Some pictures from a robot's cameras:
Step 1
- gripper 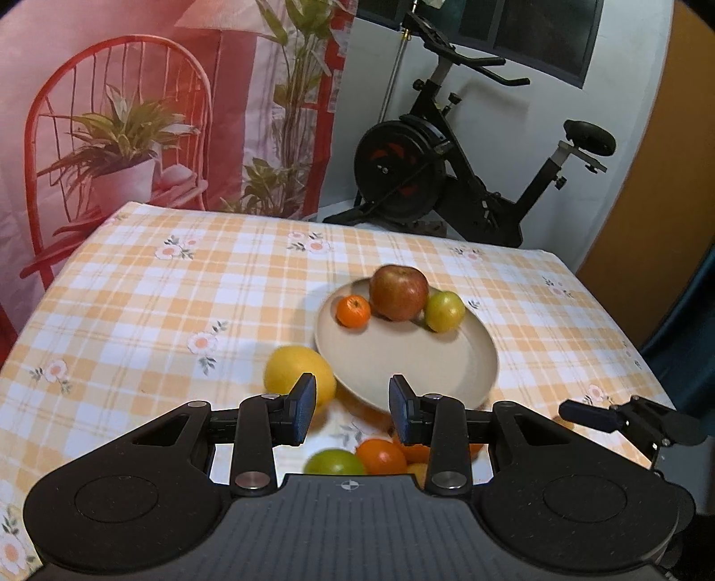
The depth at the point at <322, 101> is 86.9 centimeters.
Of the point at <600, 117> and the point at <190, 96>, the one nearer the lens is the point at <190, 96>.
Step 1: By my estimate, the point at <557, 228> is 127.0 centimeters from the camera.
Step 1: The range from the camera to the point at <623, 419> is 17.6 centimeters.
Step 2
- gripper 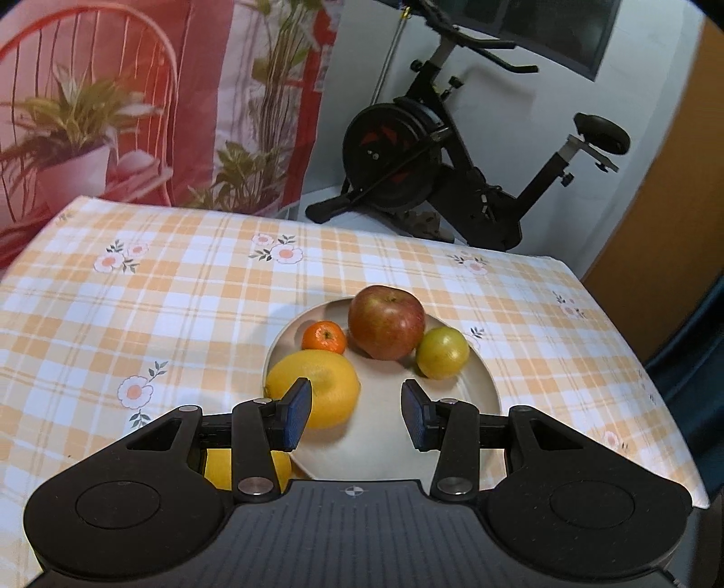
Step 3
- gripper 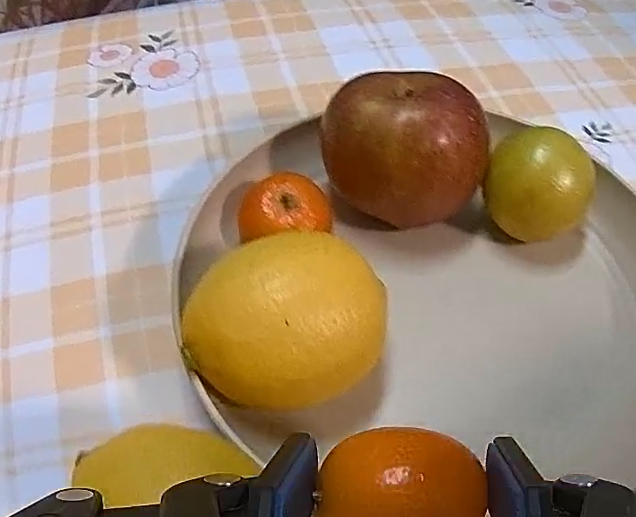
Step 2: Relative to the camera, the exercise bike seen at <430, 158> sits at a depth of 117.7 centimeters.
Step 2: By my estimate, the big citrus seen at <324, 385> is 21.3 centimeters from the camera.
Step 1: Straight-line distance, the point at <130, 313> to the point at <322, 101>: 84.6 centimeters.
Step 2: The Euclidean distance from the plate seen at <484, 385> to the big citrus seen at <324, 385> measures 15.7 centimeters.
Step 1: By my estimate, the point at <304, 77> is 75.2 centimeters from the camera.
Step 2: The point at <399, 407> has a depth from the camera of 26.8 centimeters.
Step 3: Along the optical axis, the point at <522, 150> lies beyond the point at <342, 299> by 5.2 centimeters.
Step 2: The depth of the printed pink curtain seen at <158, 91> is 42.7 centimeters.
